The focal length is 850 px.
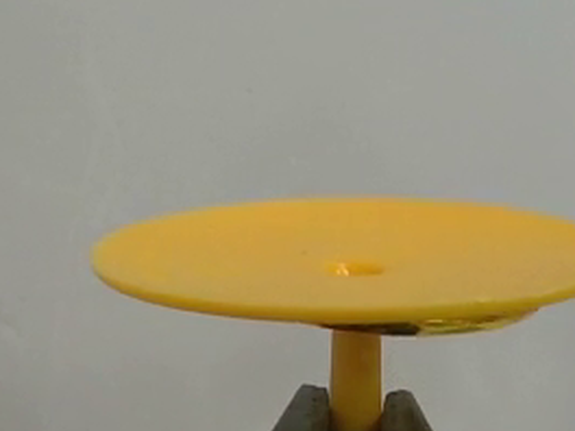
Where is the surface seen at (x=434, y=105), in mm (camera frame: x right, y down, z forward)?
(69, -51, 399)

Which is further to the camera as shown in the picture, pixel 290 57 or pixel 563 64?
pixel 563 64

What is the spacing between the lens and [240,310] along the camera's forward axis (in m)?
0.089

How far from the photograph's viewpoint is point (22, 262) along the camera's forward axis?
0.307 m

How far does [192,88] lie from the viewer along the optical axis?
12.96 inches

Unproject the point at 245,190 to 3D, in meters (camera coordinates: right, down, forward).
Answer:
(-0.017, -0.010, 0.351)

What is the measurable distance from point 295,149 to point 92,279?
0.099 metres

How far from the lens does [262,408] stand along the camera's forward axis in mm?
381

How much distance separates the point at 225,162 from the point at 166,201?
0.029 m

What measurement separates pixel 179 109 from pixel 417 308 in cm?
24.9

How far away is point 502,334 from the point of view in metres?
0.463

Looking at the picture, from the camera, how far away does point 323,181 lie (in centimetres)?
37.3

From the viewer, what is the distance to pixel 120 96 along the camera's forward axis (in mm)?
315

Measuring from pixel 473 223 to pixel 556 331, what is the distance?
1.300ft

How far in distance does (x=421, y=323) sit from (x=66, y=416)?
264mm

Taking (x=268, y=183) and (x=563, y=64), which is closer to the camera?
(x=268, y=183)

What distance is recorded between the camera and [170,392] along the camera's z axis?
352 millimetres

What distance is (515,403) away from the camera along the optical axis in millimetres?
487

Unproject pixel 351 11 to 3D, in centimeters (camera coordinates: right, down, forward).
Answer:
(2.8, -8.4, 36.3)
